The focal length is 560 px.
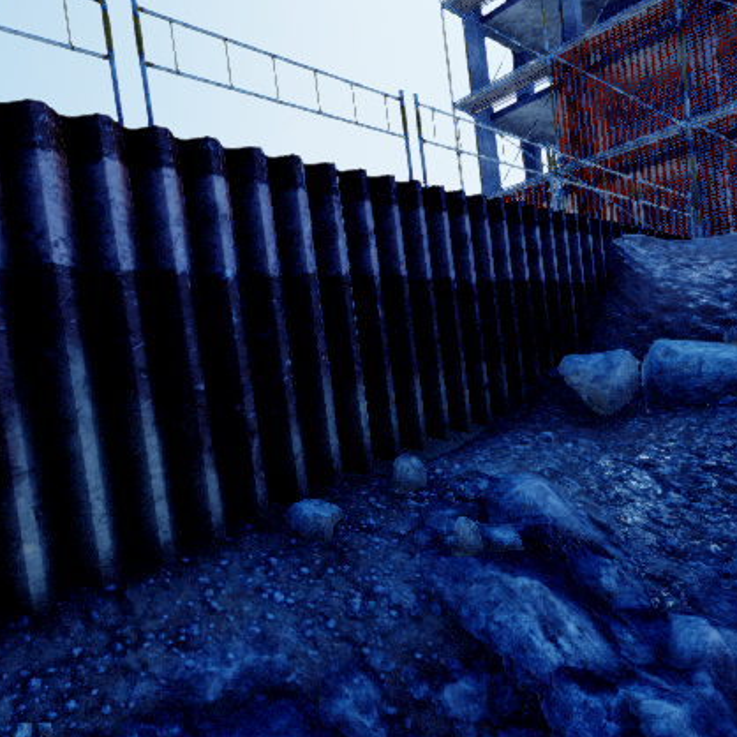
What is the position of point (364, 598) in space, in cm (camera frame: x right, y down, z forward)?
(-5, 183, 437)

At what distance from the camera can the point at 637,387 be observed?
8.38 meters

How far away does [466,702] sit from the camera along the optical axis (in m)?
3.70

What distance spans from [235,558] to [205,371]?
1669 mm

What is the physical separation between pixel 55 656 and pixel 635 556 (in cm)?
479

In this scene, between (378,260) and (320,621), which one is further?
(378,260)

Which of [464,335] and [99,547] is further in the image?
[464,335]

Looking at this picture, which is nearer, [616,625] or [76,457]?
[76,457]

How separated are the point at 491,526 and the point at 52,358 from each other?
3.95 meters

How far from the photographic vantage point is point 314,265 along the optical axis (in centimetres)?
602

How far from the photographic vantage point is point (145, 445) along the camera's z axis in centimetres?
446

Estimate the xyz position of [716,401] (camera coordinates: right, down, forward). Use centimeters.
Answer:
(459, 47, 789)

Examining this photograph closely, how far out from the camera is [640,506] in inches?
230

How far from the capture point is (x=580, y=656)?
13.1ft

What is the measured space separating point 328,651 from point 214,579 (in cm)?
113

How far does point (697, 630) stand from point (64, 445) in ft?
15.9

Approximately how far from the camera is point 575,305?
418 inches

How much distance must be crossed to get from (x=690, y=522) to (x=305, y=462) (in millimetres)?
3770

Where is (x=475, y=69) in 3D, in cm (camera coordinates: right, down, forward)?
(440, -1260, 2532)

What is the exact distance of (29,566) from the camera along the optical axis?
12.3 feet

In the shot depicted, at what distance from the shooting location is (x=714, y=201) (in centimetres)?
1806

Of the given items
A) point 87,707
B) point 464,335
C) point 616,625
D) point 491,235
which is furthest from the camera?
point 491,235

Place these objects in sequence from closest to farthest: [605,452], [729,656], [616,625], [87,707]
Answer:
[87,707], [729,656], [616,625], [605,452]
